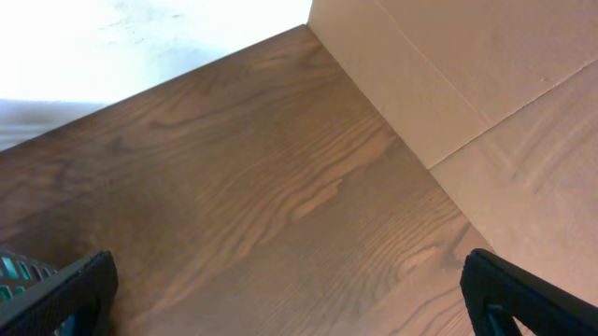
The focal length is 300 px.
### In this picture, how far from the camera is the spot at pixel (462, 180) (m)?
Looks like 0.525 m.

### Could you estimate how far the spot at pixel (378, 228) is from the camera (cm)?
Close to 53.1 cm.

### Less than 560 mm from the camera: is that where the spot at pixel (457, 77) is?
Yes

